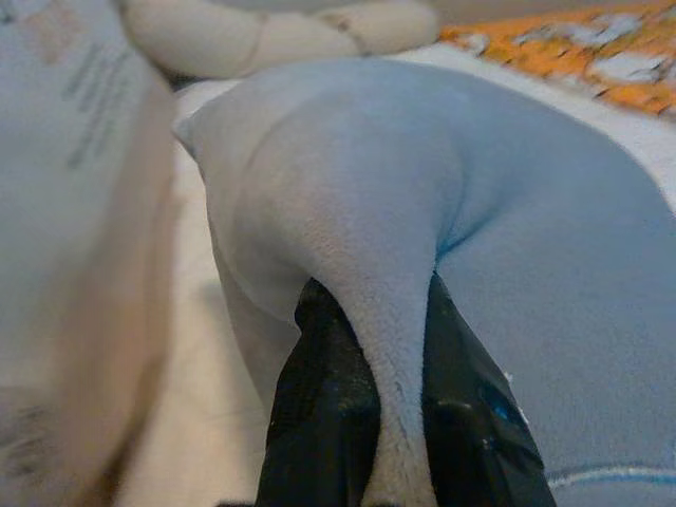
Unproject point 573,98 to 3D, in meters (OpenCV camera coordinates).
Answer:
(0.423, -0.289, 0.780)

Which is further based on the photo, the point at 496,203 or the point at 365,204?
the point at 496,203

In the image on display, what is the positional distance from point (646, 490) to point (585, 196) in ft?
0.28

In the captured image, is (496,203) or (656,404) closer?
(656,404)

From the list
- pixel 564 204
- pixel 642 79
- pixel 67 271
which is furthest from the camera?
pixel 642 79

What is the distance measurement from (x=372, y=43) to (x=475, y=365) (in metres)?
1.13

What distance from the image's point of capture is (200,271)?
464 mm

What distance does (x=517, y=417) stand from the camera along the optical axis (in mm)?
61

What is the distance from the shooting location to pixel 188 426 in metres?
0.32

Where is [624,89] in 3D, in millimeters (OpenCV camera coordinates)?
(513, -303, 772)

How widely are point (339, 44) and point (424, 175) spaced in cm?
105.4

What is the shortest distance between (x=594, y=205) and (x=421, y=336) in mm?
103

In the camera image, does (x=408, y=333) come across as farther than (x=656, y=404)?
No

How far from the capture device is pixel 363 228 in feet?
0.23

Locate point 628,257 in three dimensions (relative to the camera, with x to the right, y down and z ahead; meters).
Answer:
(0.082, 0.000, 0.122)

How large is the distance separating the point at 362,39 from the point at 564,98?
503 millimetres

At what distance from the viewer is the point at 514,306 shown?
0.10 m

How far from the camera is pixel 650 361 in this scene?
0.10 m

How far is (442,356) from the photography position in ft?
0.20

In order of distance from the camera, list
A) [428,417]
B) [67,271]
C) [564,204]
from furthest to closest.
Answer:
[67,271], [564,204], [428,417]

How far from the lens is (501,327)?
3.83 inches

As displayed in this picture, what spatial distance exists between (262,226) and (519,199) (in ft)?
0.25

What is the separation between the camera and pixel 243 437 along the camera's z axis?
1.020 feet
